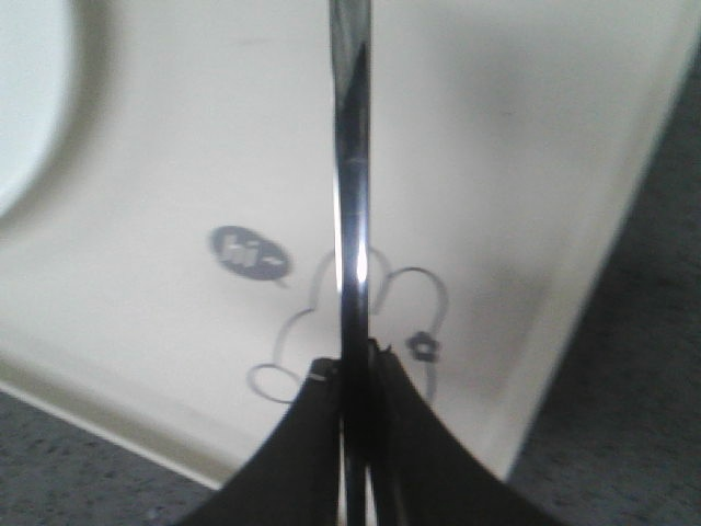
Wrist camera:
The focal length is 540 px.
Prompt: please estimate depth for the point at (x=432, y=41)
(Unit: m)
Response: 0.191 meters

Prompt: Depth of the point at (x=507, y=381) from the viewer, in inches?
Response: 7.8 inches

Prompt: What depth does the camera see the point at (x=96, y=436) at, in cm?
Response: 21.7 centimeters

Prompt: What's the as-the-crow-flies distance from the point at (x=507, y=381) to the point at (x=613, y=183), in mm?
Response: 79 millimeters

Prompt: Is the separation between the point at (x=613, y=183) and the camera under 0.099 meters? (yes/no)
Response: no

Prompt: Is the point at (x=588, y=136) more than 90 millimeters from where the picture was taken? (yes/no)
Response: yes

